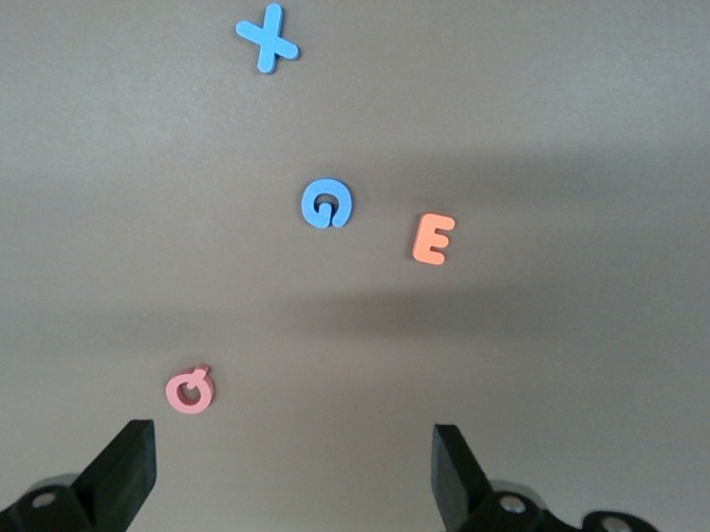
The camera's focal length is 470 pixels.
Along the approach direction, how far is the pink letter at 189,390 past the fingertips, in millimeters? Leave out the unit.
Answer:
176
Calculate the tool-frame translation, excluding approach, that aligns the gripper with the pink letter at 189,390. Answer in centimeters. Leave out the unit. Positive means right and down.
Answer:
-8.8, 4.2
